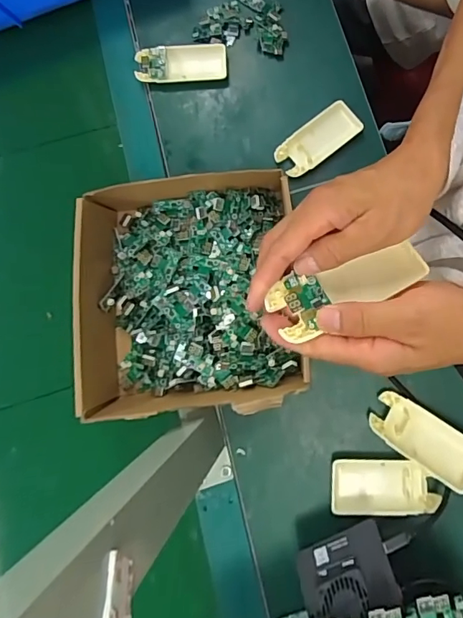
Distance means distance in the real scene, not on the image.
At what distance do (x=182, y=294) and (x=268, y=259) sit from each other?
230 mm

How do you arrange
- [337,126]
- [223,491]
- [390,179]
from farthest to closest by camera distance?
[223,491], [337,126], [390,179]

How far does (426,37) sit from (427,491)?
61.3 centimetres

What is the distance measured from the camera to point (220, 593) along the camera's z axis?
0.55 m

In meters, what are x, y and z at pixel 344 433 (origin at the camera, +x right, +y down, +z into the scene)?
(0.123, 0.117, 0.525)

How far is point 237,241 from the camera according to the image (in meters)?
0.49

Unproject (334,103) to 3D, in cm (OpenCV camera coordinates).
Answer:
(11.8, -24.1, 49.4)

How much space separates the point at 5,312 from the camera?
0.59m

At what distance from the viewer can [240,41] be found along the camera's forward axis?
52.2 centimetres

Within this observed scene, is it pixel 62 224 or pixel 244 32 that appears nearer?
pixel 244 32

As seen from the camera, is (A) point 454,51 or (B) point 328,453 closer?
(A) point 454,51

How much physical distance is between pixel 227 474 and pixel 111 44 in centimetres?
50.9

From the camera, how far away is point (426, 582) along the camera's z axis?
19.03 inches

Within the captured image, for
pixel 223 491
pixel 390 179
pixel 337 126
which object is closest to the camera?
pixel 390 179

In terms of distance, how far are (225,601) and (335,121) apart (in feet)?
1.61

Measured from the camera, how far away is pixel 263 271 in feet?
0.96

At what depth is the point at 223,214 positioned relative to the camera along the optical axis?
495mm

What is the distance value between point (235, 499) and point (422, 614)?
0.628 feet

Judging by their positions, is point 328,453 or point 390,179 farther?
point 328,453

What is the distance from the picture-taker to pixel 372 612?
0.44 metres

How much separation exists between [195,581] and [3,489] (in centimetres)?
20.5

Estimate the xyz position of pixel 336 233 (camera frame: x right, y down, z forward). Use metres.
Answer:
(0.066, -0.048, 0.283)

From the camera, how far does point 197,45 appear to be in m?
0.52
